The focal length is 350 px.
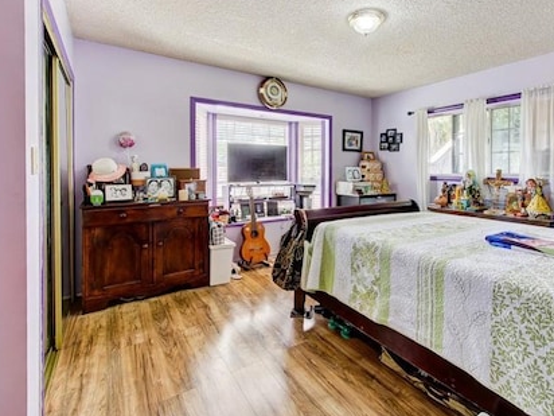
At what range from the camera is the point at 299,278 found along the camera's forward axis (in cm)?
259

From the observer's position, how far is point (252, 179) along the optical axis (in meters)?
4.79

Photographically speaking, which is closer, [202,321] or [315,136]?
[202,321]

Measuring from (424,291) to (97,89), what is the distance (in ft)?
10.8

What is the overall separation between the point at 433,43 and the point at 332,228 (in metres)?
2.05

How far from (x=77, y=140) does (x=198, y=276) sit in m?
1.64

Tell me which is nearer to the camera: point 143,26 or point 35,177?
point 35,177

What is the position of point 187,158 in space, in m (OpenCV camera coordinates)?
(-0.94, -0.53, 3.84)

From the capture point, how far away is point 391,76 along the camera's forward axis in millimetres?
4094

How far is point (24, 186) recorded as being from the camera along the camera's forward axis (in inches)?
47.6

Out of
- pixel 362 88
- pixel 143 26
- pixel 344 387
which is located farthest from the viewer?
pixel 362 88

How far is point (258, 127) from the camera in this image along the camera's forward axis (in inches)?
195

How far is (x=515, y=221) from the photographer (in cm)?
329

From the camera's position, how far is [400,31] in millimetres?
2820

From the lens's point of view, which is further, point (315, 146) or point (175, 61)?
point (315, 146)

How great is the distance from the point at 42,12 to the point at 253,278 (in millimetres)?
2812

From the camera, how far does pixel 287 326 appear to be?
2575mm

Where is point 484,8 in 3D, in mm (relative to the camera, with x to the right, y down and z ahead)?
(1489, -1416, 2392)

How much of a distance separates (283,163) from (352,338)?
3.11 metres

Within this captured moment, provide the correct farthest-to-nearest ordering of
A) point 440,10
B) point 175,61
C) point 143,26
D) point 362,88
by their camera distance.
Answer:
point 362,88, point 175,61, point 143,26, point 440,10

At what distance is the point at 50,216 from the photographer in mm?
2255

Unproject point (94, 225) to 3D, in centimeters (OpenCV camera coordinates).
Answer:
(-147, 15, 296)

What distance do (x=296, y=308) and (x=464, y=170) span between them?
283cm
